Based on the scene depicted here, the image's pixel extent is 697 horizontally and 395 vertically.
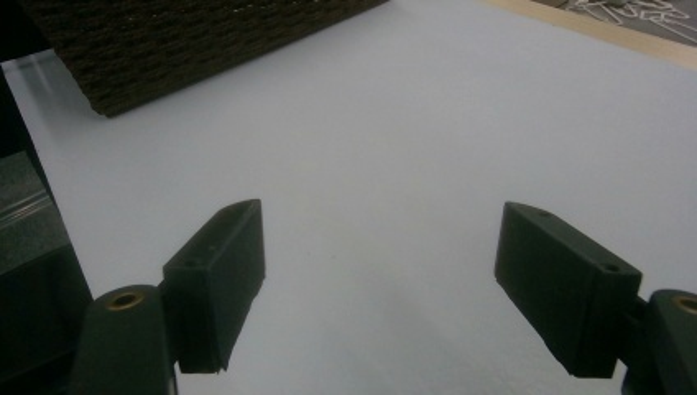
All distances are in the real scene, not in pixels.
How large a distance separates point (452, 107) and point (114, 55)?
295mm

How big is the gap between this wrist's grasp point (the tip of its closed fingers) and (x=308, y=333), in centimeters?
10.9

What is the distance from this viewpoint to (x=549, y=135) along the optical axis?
11.16 inches

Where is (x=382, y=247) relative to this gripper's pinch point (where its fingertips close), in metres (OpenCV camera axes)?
(0.013, 0.025, 0.112)

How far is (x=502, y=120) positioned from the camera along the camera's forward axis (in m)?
0.30

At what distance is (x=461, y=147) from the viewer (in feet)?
0.92

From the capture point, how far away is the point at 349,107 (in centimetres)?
32.1

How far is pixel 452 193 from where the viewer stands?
25.1cm

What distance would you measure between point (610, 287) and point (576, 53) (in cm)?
38.0

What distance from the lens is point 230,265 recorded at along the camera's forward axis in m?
0.08

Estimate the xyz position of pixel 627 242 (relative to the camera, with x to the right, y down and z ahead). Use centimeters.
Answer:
(17.2, 2.8, 21.8)

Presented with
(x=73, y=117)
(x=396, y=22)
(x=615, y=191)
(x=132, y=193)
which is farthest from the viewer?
(x=396, y=22)

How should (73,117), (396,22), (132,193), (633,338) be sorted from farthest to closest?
(396,22), (73,117), (132,193), (633,338)

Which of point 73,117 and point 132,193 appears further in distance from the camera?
point 73,117

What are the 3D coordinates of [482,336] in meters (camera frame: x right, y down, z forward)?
(0.071, 0.073, 0.187)

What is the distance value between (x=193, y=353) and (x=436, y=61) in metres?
0.36

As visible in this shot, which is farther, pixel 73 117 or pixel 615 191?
pixel 73 117

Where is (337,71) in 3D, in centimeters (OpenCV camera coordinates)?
(-1.0, -12.7, 36.2)

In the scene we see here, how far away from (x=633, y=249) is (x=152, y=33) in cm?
39.9

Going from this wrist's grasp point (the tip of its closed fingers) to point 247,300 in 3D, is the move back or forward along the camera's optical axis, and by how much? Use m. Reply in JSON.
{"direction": "back", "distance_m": 0.024}

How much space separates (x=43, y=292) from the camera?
330 millimetres

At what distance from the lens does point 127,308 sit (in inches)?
2.54

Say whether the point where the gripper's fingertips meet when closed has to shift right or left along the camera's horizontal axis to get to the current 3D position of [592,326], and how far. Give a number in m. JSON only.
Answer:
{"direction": "right", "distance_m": 0.040}

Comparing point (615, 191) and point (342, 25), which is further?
point (342, 25)

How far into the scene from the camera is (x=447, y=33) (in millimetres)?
402

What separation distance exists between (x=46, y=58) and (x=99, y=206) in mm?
276

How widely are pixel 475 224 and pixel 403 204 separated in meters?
0.05
